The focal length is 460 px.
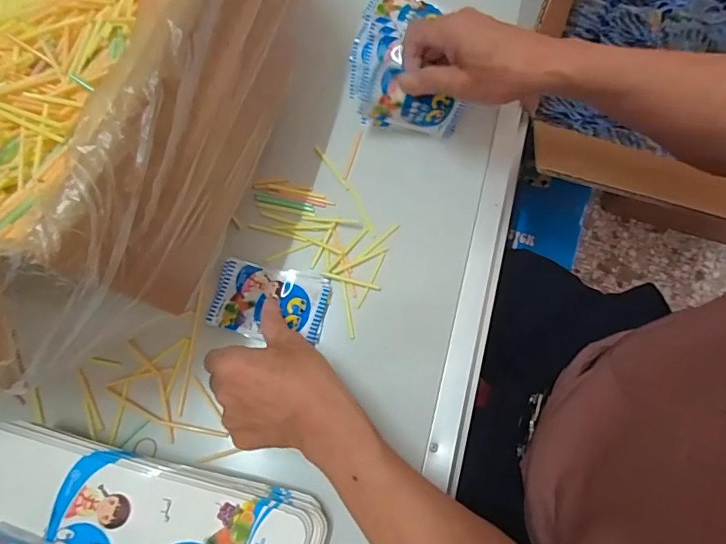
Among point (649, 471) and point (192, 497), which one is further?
point (192, 497)

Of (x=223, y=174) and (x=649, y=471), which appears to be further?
(x=223, y=174)

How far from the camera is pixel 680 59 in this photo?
0.356 meters

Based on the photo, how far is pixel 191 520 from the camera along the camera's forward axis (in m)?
0.346

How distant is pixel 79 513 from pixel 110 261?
20.8cm

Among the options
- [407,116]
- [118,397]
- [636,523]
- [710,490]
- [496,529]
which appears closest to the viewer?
[710,490]

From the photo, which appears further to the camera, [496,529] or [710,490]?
[496,529]

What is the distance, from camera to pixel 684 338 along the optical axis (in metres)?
0.270

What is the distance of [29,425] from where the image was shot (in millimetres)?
362

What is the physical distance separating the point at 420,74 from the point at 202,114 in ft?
0.690

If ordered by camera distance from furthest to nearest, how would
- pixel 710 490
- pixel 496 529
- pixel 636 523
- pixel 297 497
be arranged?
pixel 297 497, pixel 496 529, pixel 636 523, pixel 710 490

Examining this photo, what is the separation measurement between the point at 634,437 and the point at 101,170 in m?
0.340

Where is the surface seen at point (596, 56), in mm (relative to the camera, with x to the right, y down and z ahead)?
(183, -170, 363)

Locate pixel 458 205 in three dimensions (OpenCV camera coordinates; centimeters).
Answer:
(10.2, -7.1, 49.1)

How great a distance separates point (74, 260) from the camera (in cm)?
24.3

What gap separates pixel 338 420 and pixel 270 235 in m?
0.211

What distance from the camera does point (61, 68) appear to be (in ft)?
1.152

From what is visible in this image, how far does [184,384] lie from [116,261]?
189 mm

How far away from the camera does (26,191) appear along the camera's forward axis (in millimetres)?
319

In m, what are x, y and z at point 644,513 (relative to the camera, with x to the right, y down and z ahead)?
(0.142, 0.122, 0.233)

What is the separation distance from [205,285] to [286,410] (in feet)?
0.561

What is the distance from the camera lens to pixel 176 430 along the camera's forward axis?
0.410 meters

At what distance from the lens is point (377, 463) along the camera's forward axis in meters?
0.320
